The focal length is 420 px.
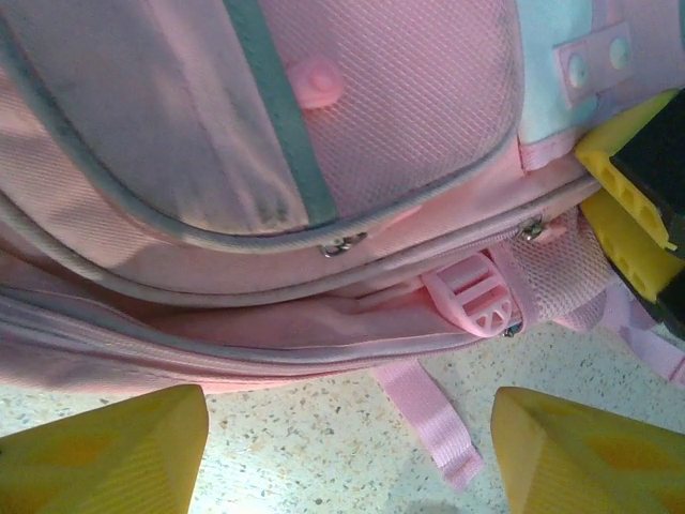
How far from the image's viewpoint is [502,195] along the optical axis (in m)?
0.164

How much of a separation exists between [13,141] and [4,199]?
0.015m

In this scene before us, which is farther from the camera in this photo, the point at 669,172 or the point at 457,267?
the point at 457,267

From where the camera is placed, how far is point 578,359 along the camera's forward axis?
11.15 inches

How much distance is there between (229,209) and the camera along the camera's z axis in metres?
0.110

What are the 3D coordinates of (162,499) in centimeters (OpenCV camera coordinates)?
(-3.2, 4.4, 7.4)

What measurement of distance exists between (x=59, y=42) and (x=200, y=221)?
0.050 meters

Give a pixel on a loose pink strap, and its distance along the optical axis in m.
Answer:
[434, 423], 0.238 m

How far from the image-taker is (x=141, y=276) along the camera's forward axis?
4.84 inches

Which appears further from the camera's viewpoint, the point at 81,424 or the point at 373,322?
the point at 373,322

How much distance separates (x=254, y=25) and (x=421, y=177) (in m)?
0.064

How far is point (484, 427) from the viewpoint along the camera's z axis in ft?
0.832

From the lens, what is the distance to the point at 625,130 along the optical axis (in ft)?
0.502

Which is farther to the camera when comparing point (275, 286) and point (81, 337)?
point (275, 286)

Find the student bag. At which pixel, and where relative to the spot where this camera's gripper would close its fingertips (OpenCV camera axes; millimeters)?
[407, 107], offset (19, -80, 36)

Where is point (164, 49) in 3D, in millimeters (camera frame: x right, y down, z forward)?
(-43, -50, 100)

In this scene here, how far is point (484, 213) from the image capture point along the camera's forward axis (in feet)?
0.537

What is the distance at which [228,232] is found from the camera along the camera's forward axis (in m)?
0.110

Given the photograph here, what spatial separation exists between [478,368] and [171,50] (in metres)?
0.226

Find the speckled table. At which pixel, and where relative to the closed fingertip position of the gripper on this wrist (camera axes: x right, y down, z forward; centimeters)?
(310, 455), offset (-1.7, 6.6, 11.7)
